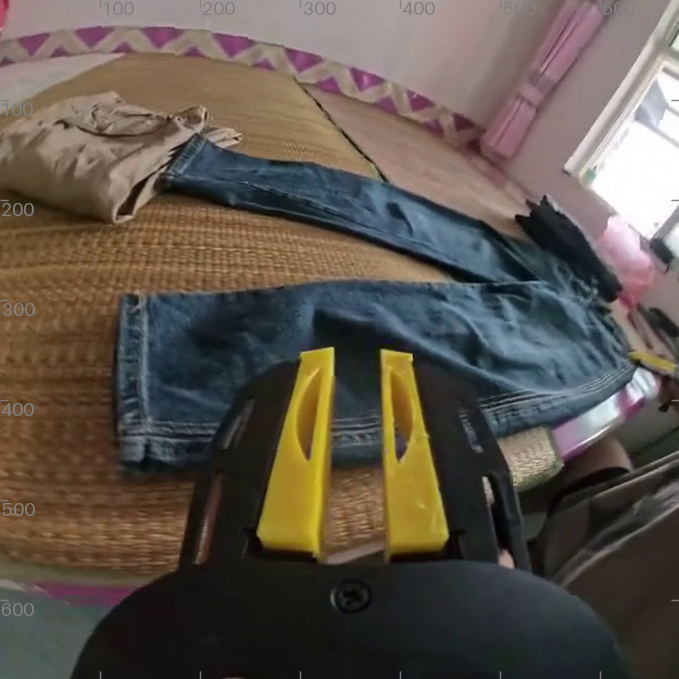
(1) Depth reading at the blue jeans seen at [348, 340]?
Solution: About 335 millimeters.
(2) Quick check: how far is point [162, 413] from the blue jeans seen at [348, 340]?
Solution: About 192 millimeters.
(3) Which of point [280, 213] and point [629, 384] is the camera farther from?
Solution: Point [629, 384].
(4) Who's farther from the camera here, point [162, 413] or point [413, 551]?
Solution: Point [162, 413].
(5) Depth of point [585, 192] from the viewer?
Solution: About 1672 millimeters.
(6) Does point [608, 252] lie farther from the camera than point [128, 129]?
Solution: Yes.
